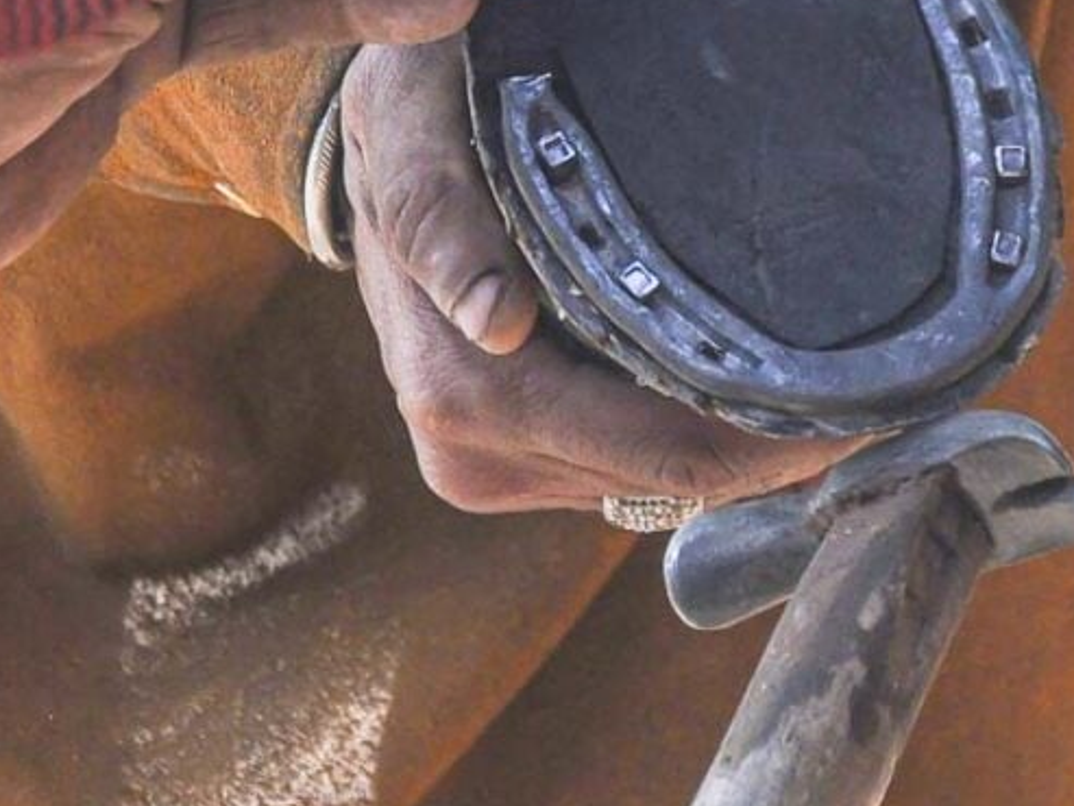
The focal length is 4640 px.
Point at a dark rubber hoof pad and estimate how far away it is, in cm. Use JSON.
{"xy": [774, 140], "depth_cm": 100.9}
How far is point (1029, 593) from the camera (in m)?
1.319
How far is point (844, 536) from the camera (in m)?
1.087
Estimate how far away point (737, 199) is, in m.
1.003
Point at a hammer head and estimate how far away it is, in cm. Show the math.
Location: (802, 517)
Endpoints: (663, 569), (1072, 465)
Span in the image = √((1072 − 663)² + (569 − 465)²) = 422 px
Real span ≈ 10.0 cm
Distance = focal length × real span / span in the image = 4640 × 10.0 / 422 = 110.0 cm
